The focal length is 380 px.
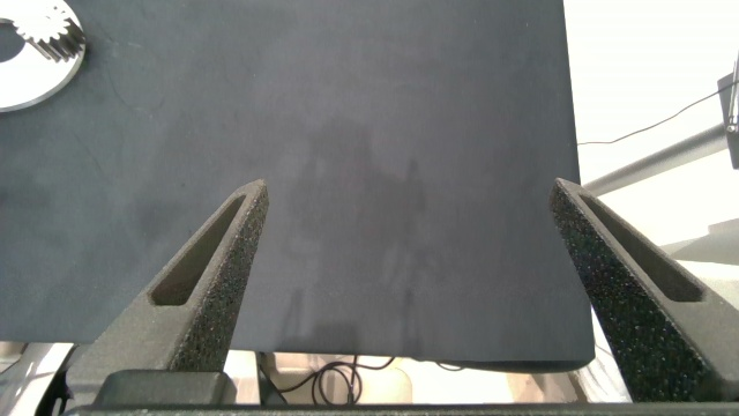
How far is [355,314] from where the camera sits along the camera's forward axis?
33.8 centimetres

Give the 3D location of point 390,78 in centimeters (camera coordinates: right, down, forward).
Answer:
(1.8, -14.0, 40.2)

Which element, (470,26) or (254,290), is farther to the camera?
(470,26)

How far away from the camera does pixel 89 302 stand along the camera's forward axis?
311mm

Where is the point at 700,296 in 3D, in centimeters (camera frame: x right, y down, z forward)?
(6.9, 1.9, 7.9)

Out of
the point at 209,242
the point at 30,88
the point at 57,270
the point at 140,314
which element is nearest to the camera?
the point at 140,314

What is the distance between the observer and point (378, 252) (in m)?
0.35

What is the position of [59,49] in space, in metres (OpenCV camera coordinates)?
(-0.291, -0.147, 0.344)

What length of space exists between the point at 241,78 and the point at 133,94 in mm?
103

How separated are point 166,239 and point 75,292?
8.1cm

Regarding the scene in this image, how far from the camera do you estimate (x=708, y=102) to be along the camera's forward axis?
634 mm

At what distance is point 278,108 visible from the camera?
377 mm

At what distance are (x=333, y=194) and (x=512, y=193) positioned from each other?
0.18 metres

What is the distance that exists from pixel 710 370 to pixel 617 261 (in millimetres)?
28

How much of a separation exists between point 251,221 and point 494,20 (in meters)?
0.44

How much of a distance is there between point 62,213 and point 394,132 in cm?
31.0

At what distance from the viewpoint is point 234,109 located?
37.0 centimetres

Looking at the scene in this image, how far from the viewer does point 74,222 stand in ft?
1.06

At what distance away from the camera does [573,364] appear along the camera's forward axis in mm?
360

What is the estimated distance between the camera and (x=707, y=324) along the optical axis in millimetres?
72

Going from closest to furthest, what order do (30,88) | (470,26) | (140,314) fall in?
1. (140,314)
2. (30,88)
3. (470,26)

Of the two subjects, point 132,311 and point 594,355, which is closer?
point 132,311

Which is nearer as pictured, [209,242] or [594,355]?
[209,242]
